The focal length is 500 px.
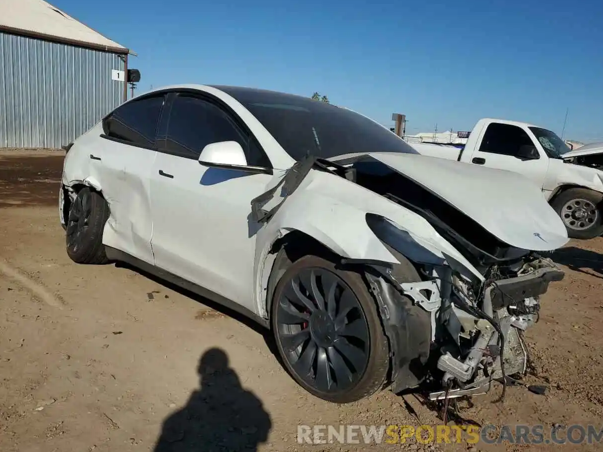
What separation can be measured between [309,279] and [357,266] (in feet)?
1.05

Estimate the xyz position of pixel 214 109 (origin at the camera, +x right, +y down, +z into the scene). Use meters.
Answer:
(-0.63, -0.84, 3.62)

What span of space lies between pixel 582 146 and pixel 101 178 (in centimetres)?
813

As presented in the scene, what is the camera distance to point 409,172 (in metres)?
2.72

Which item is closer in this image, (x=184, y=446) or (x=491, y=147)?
(x=184, y=446)

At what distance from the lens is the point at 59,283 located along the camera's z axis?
4.36 meters

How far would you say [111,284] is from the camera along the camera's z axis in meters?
4.44

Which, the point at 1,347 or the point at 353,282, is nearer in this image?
the point at 353,282

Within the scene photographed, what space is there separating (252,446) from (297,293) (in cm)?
82

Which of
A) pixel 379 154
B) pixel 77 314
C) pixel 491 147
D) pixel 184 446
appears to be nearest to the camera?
pixel 184 446

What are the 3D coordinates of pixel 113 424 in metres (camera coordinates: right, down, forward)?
(-0.94, 1.00, 2.54)

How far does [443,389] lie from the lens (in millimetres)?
2615

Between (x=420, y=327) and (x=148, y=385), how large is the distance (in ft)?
5.20

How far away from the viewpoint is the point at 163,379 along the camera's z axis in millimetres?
2974

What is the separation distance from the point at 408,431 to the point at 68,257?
3.87 metres

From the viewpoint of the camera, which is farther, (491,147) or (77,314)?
(491,147)

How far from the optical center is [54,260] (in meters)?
4.95

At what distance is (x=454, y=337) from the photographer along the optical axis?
2.47m

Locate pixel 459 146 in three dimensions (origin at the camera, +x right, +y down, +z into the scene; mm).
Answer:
(3523, -1778, 11136)

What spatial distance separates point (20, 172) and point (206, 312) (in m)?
9.55

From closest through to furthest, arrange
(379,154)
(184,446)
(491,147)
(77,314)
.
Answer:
(184,446) < (379,154) < (77,314) < (491,147)

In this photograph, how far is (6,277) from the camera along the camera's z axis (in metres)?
4.42

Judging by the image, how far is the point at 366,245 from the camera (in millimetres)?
2459
